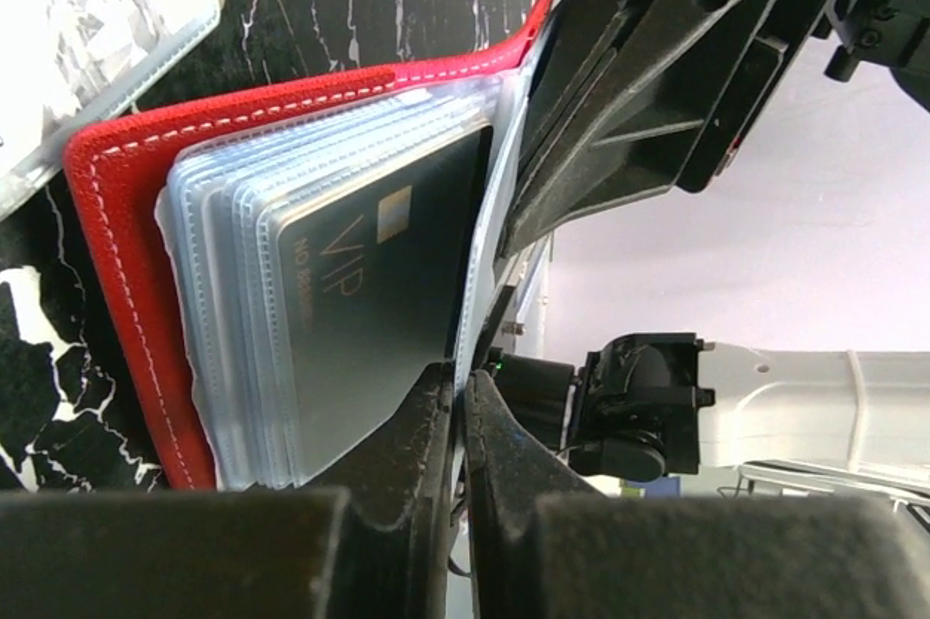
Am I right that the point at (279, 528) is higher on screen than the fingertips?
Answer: nope
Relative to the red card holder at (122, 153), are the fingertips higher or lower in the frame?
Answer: lower
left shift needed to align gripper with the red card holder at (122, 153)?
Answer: yep
